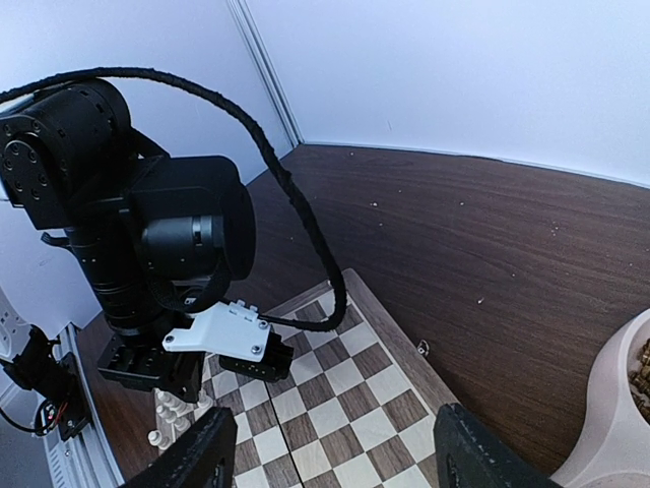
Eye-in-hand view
viewer distance to the surface at (112,196): 6.1 in
the surface at (171,389) depth value: 8.3 in
distance from camera to the surface at (168,438): 11.6 in
